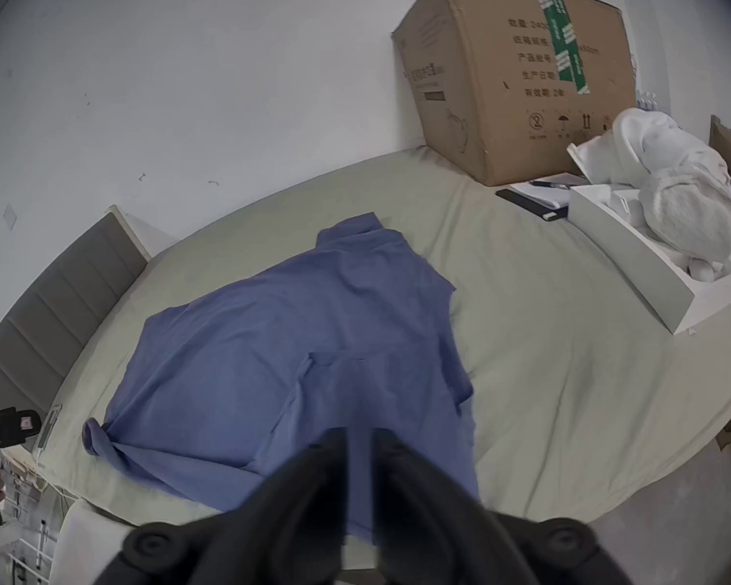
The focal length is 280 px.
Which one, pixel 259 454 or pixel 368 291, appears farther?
pixel 368 291

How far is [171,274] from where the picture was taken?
0.797m

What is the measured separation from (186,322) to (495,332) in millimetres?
562

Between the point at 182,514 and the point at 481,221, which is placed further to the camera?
the point at 481,221

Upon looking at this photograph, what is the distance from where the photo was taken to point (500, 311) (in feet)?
0.990

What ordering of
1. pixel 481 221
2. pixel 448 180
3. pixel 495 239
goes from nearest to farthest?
pixel 495 239 → pixel 481 221 → pixel 448 180

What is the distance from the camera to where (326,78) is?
86.8 centimetres

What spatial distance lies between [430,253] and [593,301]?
0.248 metres

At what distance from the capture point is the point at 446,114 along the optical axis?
2.209 feet

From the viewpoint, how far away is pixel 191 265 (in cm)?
77.6

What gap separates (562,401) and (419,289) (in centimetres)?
22.0

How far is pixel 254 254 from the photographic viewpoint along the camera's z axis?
636 mm

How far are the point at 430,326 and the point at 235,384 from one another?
0.262m

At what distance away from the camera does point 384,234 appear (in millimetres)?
465

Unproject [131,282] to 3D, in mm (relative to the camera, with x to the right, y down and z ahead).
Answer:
(-1145, -74, 1040)

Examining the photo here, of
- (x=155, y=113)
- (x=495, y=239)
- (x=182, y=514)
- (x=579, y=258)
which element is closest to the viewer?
(x=182, y=514)

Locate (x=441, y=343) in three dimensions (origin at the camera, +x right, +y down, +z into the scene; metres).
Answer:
(0.082, 0.054, 0.288)

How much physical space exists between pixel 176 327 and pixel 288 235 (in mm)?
336

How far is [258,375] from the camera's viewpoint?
0.330 meters

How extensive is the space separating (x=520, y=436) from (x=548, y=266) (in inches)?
9.49

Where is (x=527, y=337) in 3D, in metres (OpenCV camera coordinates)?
(0.176, 0.045, 0.265)

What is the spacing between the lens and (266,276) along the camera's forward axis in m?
0.504

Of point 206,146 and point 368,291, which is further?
point 206,146
